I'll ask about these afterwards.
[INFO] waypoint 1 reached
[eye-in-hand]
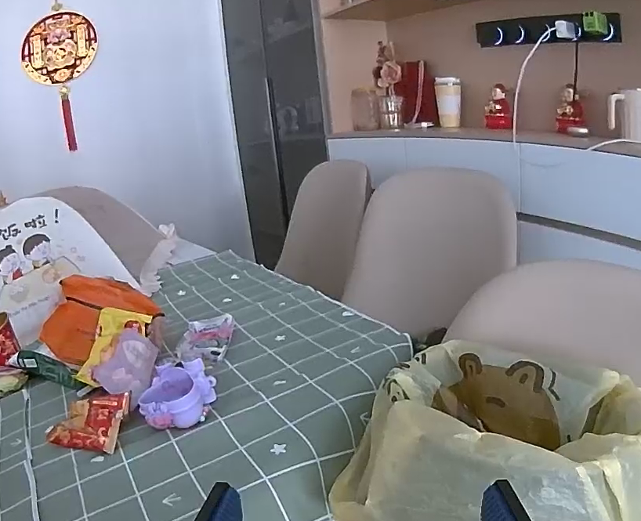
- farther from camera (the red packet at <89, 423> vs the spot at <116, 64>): spot at <116, 64>
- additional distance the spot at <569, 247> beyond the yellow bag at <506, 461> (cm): 76.7
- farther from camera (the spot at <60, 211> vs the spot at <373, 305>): spot at <373, 305>
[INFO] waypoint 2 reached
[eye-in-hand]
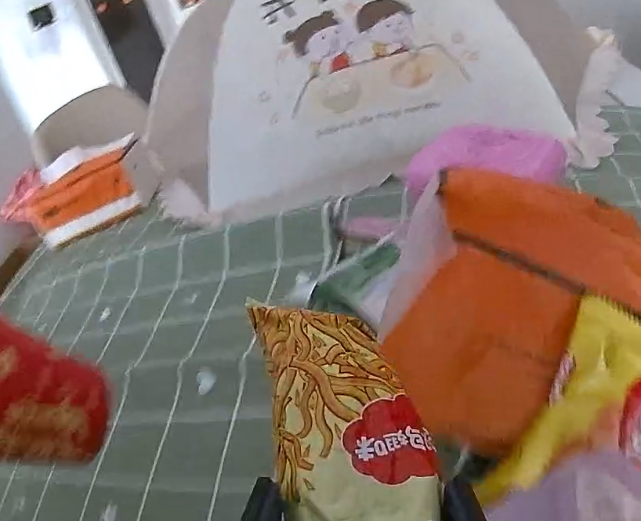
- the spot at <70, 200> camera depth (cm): 57.2
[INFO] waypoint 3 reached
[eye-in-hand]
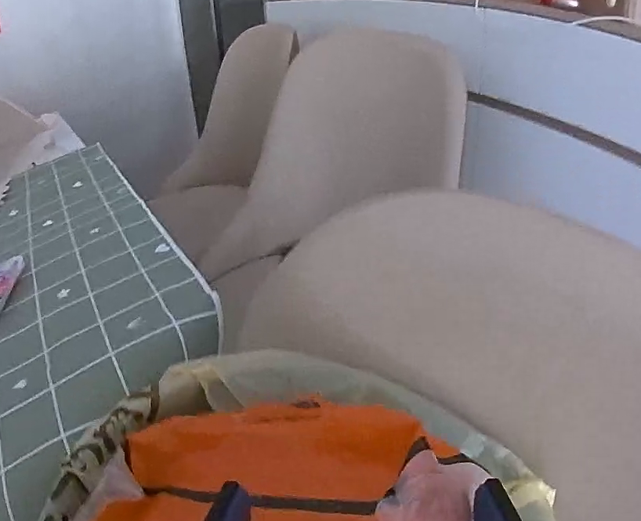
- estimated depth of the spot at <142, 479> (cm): 16.7
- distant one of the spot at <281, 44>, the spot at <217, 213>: spot at <217, 213>
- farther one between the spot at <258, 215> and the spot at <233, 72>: spot at <233, 72>
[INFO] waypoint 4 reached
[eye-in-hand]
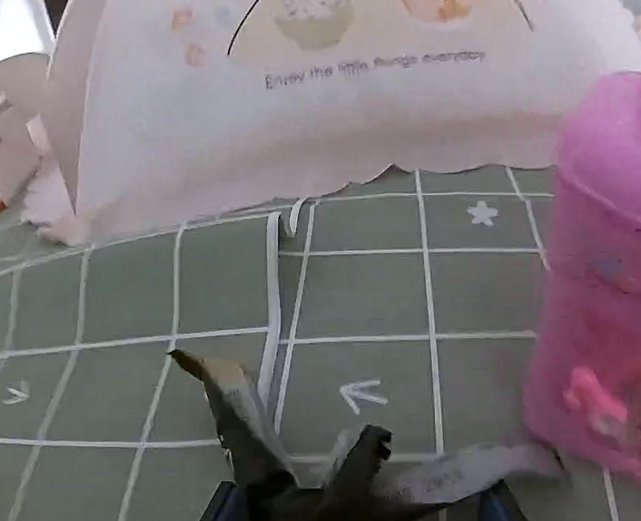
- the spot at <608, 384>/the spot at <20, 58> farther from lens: spot at <20, 58>
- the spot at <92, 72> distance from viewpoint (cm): 24.7
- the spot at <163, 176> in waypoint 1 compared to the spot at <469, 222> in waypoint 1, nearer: spot at <469, 222> in waypoint 1
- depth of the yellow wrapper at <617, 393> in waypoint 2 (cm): 16.8
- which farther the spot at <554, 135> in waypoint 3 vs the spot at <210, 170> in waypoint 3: spot at <210, 170> in waypoint 3
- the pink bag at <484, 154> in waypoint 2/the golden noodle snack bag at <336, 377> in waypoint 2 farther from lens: pink bag
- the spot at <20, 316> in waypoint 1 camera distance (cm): 71.0
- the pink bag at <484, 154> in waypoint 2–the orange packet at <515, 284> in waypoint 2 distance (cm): 9.5
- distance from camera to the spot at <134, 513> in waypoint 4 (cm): 12.3
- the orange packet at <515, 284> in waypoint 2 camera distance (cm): 19.5
